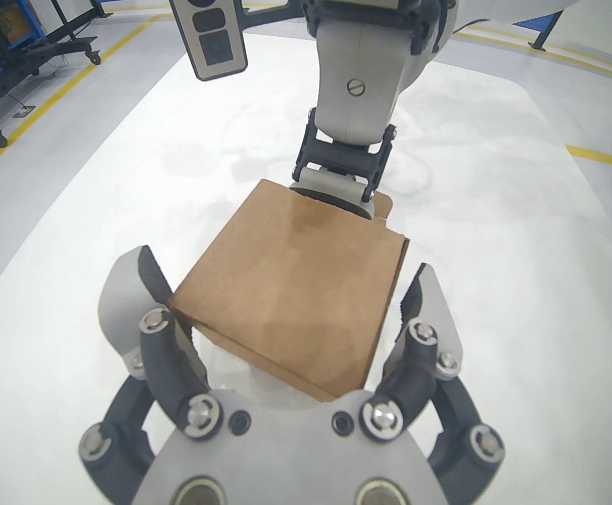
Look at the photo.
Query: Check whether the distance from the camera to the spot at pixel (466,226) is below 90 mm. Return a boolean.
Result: False
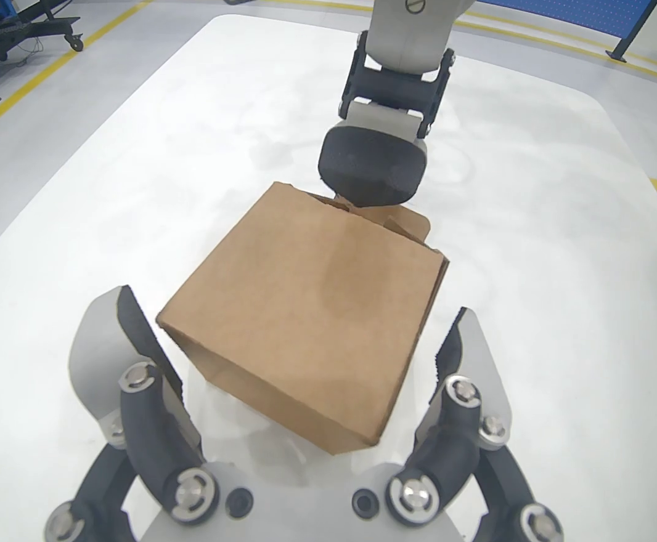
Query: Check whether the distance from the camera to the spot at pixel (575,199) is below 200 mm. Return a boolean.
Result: False
